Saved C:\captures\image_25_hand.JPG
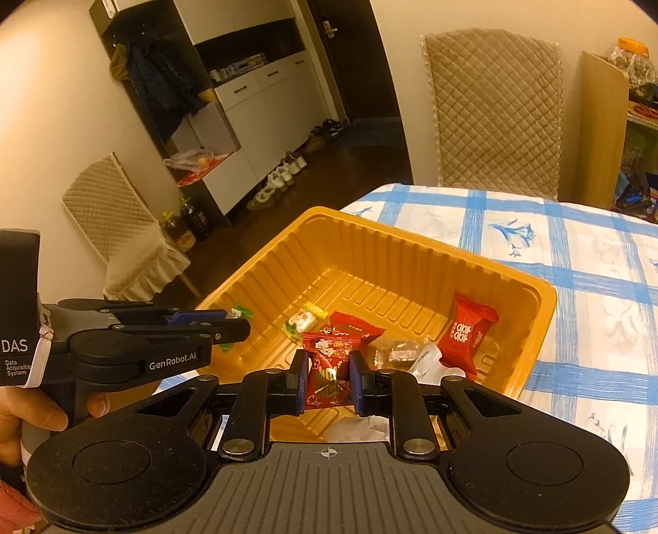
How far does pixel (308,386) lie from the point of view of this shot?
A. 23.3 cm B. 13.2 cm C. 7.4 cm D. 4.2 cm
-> B
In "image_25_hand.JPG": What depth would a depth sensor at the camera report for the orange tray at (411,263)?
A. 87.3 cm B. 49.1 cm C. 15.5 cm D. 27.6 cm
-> D
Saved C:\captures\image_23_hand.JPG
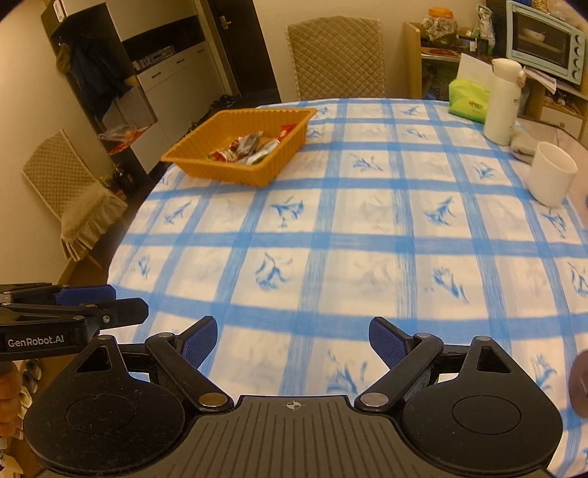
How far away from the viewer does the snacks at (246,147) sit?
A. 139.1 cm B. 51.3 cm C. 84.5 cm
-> B
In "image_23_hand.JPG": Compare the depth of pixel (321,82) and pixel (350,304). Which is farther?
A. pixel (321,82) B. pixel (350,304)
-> A
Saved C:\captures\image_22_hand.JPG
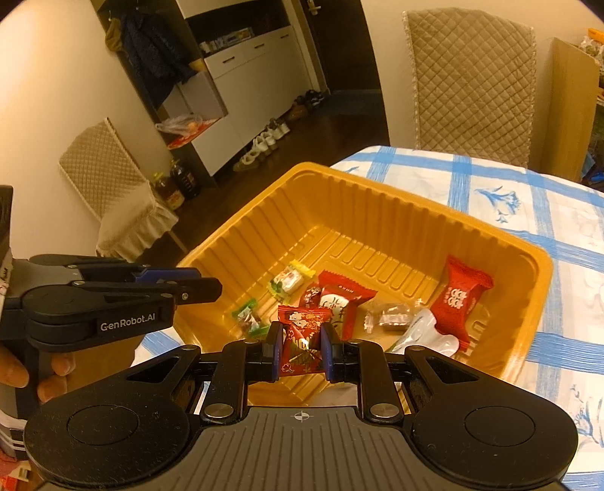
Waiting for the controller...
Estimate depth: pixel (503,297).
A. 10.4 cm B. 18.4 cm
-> B
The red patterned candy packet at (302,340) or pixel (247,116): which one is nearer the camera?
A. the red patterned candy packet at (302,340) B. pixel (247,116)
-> A
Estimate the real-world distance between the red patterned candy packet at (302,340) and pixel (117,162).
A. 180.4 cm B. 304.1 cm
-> A
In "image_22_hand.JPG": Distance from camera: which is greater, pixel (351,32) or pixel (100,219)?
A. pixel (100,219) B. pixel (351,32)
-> B
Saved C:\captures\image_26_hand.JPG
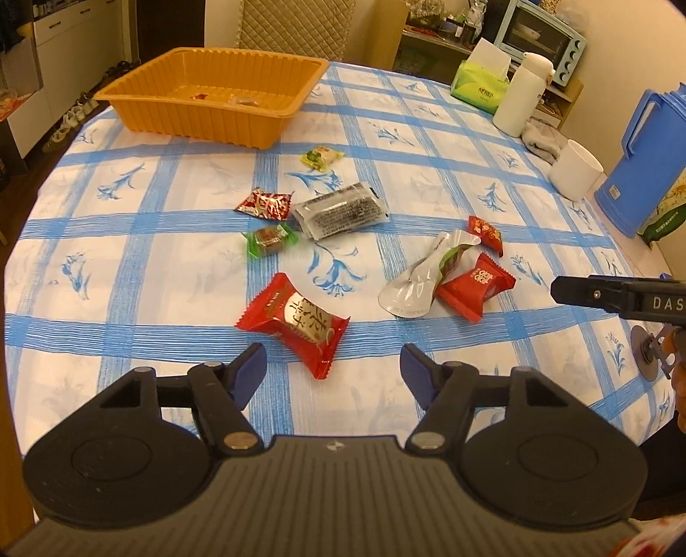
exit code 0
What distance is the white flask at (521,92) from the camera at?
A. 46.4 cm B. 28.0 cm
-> A
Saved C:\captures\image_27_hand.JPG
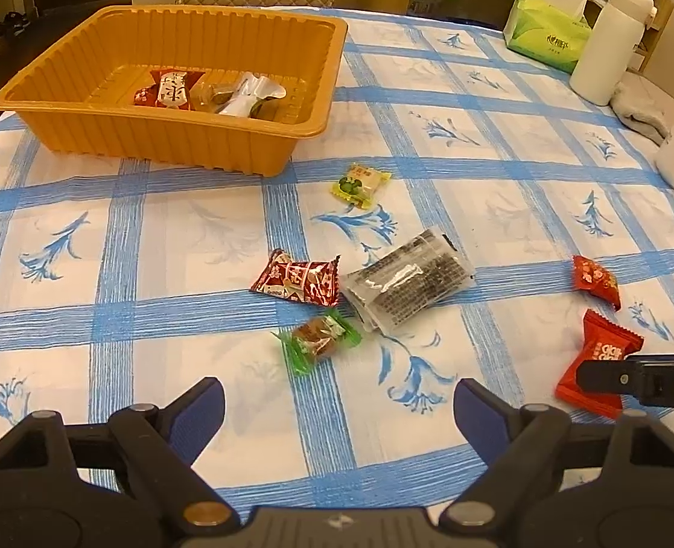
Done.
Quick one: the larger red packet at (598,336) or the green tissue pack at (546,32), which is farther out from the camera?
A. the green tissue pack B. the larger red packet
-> A
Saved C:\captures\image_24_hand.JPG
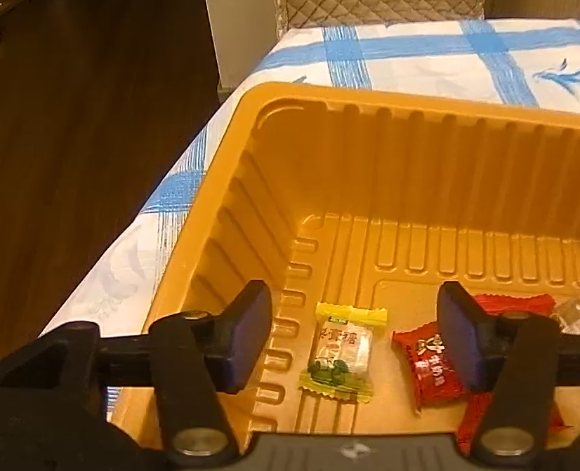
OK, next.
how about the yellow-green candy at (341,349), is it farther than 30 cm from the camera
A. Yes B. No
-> B
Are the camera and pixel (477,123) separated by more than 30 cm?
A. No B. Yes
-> A
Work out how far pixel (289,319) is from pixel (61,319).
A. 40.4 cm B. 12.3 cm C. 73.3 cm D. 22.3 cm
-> B
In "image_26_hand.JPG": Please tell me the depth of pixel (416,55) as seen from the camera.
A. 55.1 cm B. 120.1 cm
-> B
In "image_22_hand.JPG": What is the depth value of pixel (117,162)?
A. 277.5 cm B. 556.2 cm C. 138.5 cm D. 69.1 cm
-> C
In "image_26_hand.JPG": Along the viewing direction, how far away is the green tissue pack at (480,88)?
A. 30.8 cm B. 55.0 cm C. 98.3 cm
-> B
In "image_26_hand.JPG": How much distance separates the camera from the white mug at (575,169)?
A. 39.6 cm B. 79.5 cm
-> A
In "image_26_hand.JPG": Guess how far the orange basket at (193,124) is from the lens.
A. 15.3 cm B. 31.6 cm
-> B
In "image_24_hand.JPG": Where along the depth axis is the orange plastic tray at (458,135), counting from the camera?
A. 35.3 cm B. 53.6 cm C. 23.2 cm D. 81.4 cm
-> C
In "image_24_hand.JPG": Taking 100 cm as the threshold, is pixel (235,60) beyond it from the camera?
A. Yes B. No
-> A
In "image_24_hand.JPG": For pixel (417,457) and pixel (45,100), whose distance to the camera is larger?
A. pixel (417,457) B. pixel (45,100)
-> B
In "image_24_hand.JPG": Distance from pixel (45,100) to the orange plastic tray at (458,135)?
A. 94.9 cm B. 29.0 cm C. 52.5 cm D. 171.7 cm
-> D
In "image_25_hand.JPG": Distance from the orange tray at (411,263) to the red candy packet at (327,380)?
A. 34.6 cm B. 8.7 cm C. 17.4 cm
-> C
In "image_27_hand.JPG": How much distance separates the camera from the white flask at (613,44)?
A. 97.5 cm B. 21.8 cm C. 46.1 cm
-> C
